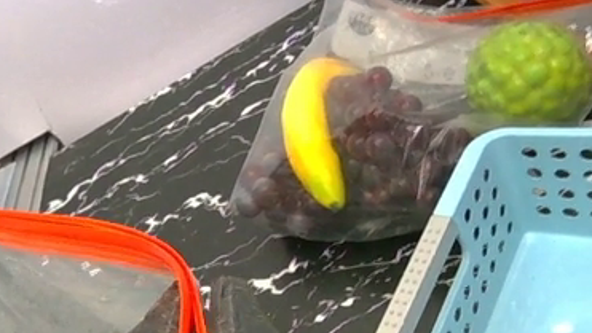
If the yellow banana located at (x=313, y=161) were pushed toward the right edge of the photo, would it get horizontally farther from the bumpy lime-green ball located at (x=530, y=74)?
no
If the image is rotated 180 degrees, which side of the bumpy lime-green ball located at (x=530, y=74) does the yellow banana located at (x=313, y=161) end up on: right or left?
right
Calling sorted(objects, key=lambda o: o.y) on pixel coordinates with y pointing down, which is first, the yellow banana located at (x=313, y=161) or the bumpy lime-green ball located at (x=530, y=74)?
the bumpy lime-green ball
